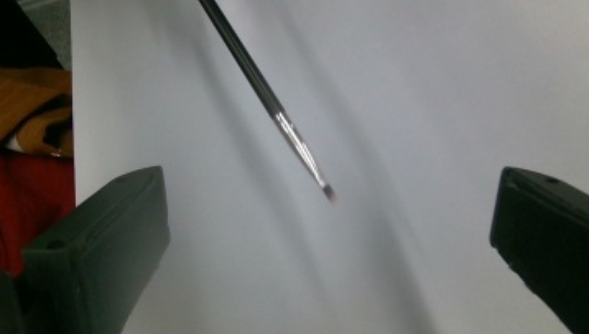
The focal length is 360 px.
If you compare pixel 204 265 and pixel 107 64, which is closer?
pixel 204 265

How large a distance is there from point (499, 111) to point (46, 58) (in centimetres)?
47.0

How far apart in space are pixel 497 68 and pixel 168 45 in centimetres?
18.6

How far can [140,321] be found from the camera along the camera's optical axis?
16.3 cm

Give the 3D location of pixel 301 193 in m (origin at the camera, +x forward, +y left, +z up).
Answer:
(0.175, -0.004, -0.013)

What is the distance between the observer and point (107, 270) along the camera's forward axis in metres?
0.066

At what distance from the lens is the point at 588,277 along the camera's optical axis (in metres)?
0.066

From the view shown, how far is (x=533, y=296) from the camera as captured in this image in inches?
5.93

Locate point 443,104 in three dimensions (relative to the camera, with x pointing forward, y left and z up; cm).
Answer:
(18.3, -7.7, 3.2)

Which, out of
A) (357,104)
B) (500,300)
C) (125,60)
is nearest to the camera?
(500,300)

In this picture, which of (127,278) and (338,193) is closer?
(127,278)

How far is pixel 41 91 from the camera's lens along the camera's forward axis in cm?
26.7

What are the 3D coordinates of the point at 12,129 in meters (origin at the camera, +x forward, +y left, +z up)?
(0.251, 0.199, 0.027)

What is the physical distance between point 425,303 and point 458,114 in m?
0.094

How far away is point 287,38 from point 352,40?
0.038 metres

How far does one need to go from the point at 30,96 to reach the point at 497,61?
0.313m

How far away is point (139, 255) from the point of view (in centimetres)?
7.8

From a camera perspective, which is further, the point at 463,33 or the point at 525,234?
the point at 463,33

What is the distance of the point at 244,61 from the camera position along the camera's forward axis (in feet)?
0.449

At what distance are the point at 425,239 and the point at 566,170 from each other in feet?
0.248

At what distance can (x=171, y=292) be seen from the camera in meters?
0.166

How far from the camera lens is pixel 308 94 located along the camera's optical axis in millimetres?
192

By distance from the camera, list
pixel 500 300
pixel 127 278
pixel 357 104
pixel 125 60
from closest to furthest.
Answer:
pixel 127 278
pixel 500 300
pixel 357 104
pixel 125 60
